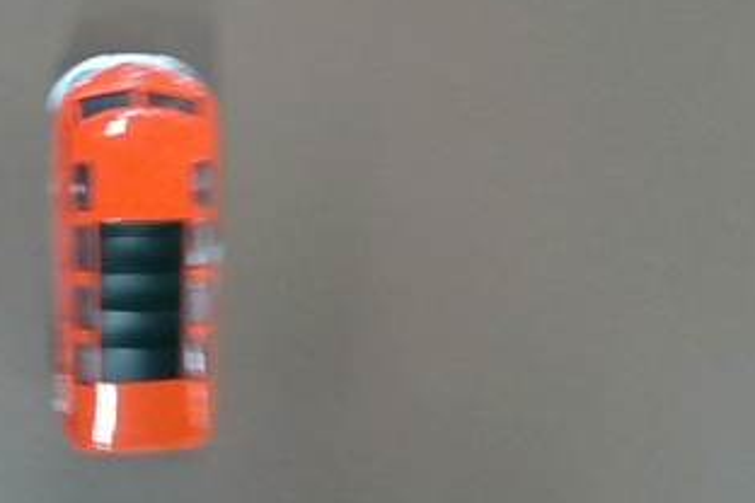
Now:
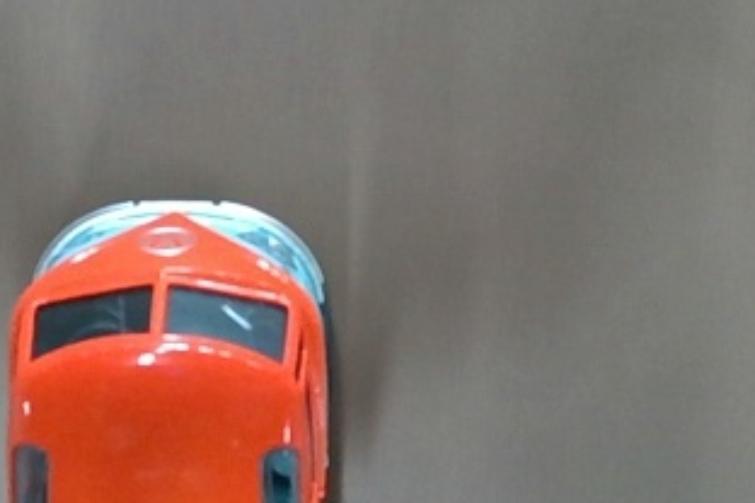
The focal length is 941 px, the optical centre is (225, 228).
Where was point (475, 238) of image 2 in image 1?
[220, 492]
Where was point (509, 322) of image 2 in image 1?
out of view
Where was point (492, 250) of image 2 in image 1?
[227, 496]
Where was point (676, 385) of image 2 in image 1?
out of view
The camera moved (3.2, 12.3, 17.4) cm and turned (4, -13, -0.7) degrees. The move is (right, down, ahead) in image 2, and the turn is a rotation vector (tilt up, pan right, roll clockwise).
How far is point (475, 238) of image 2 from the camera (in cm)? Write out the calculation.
Match in image 1: (220, 492)
Lens distortion: small
Corrected for the turn = (220, 492) rotated by (-4, 13, 0.7) degrees = (436, 574)
Disparity in y = 574 - 238 = 336 px
Pixels from centre = 574 - 228 = 346 px
Depth = (focal length * move down - pixels from centre * move ahead) / disparity = (941 * 12.3 - 346 * 17.4) / 336 = (11574.3 - 6020.4) / 336 = 5553.9 / 336 = 16.5 cm
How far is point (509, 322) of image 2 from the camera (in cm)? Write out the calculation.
Match in image 1: out of view, so can't triangulate
Depth ~ 16.9 cm
